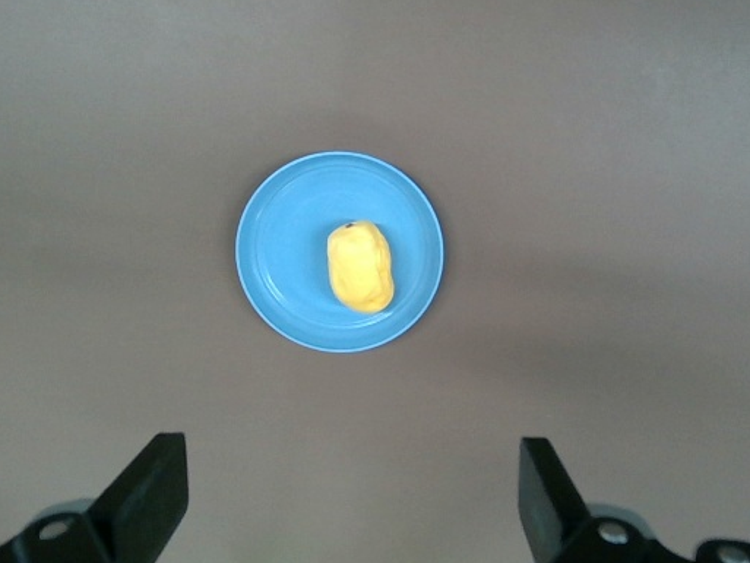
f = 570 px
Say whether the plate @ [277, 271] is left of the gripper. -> yes
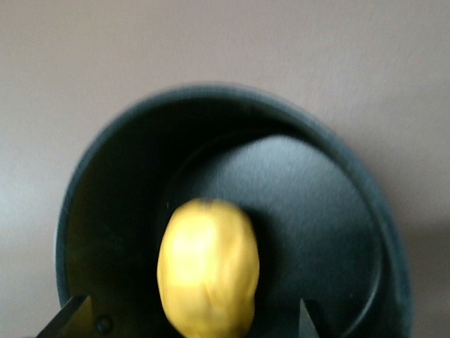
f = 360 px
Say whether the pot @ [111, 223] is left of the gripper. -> yes
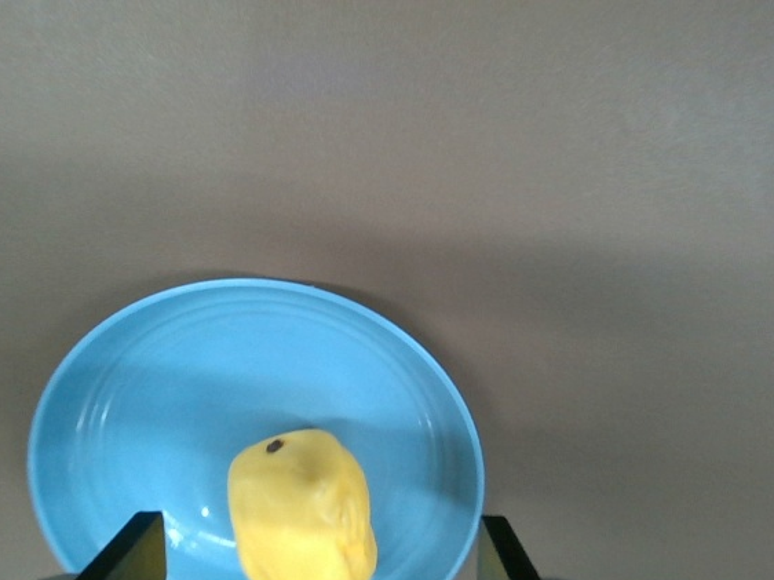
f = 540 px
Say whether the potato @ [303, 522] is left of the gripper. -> yes
